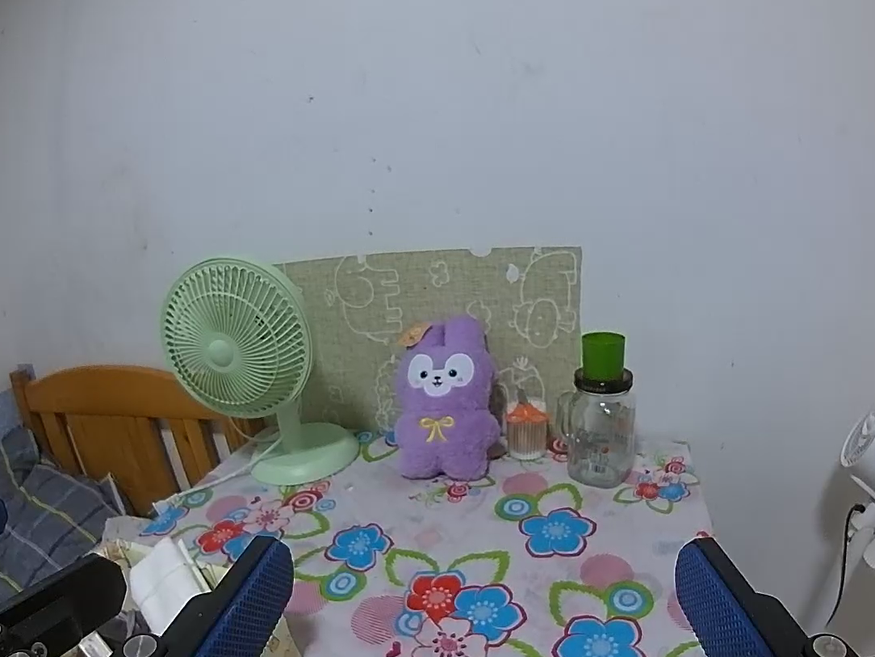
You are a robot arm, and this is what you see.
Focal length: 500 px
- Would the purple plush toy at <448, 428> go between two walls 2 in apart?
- No.
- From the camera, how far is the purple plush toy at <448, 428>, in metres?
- The camera is 0.639 m from the purple plush toy at <448, 428>.
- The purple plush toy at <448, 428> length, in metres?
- Somewhere around 0.220 m.
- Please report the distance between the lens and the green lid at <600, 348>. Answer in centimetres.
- About 56.1 cm from the camera.
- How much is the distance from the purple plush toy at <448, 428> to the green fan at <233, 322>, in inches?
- ~11.8 in
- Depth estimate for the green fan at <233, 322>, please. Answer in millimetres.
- Approximately 533 mm.
